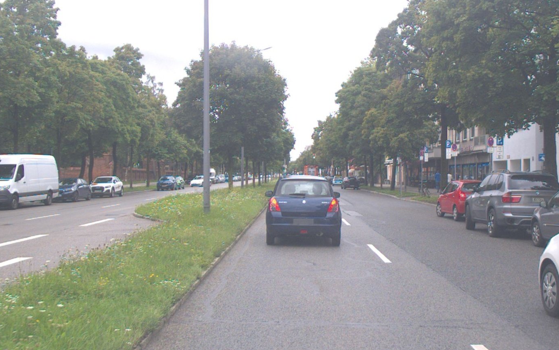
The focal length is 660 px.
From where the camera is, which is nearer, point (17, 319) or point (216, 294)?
point (17, 319)

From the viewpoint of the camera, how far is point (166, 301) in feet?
22.8

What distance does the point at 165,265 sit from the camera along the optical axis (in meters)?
8.69

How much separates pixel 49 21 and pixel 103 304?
37240 millimetres

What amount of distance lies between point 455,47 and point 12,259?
17.2 meters

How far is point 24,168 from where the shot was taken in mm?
33262

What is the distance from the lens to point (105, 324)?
549 centimetres

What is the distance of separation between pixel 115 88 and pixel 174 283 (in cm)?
5128

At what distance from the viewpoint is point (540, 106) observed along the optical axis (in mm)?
20607

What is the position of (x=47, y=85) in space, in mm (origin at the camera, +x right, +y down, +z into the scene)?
(-13475, -4950, 38864)

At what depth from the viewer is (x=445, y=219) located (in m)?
24.1

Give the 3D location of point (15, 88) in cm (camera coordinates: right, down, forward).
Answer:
(-1294, -402, 3278)

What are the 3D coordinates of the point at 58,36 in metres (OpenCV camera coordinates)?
(-13.88, -8.31, 41.89)

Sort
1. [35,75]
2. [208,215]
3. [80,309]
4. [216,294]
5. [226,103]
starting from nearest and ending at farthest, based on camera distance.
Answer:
[80,309]
[216,294]
[208,215]
[226,103]
[35,75]

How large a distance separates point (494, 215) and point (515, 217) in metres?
0.81

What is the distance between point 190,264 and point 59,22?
1430 inches

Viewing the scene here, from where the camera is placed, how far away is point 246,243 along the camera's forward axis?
14.8 metres

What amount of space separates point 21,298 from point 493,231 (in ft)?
46.5

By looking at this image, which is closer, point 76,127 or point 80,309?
point 80,309

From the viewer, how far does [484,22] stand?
21.0 metres

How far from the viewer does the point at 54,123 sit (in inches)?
1820

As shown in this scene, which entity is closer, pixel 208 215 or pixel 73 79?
pixel 208 215

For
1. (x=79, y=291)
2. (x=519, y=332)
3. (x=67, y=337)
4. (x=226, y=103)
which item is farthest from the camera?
(x=226, y=103)
